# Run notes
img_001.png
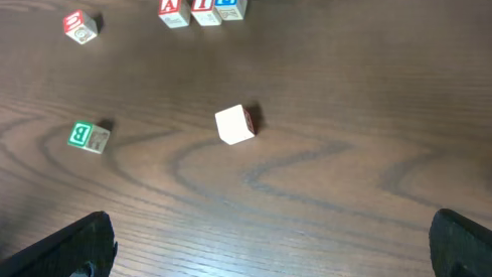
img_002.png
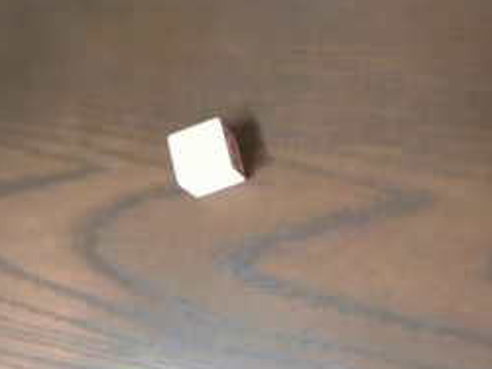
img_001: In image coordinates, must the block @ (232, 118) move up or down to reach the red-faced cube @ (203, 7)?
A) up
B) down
A
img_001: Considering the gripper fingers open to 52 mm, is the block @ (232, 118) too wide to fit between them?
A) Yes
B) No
B
